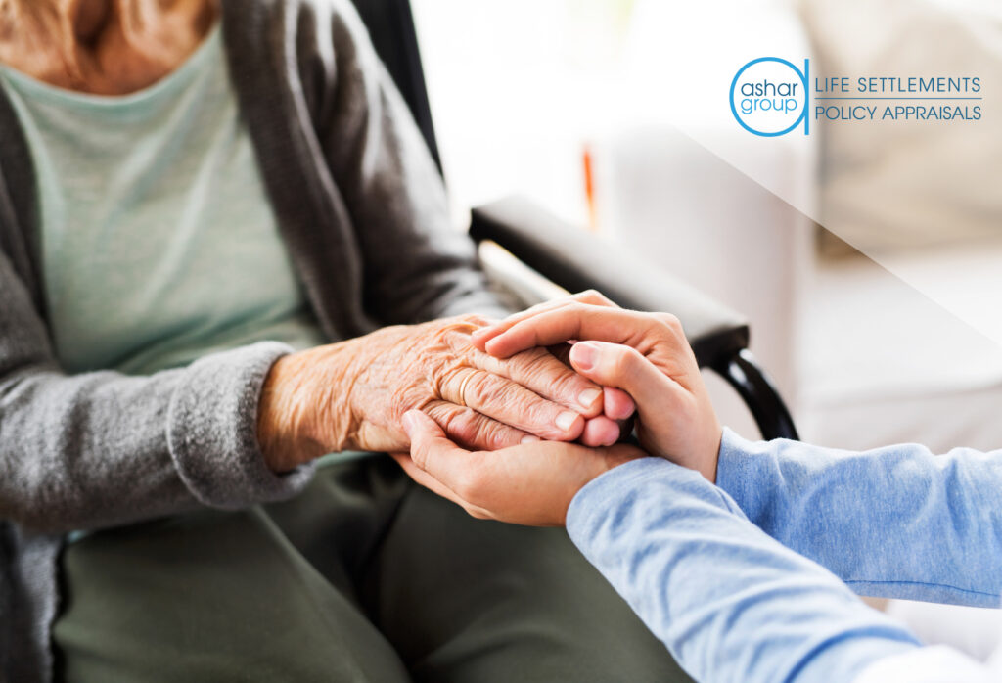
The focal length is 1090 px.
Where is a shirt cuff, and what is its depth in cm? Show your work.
Position in the image: (227, 430)
Endpoints: (219, 353), (234, 508)
Apparent size = √((234 - 219)² + (508 - 353)²) = 156 px
True size ≈ 8.5 cm
Depth = focal length × true size / apparent size = 1090 × 8.5 / 156 = 59.4 cm
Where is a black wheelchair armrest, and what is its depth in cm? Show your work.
Position in the image: (635, 294)
Endpoints: (491, 204), (795, 429)
Apparent size = √((795 - 491)² + (429 - 204)²) = 378 px
True size ≈ 22.0 cm
Depth = focal length × true size / apparent size = 1090 × 22.0 / 378 = 63.4 cm
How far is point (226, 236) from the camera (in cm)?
72.3
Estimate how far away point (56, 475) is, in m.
0.604
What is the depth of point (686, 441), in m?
0.496
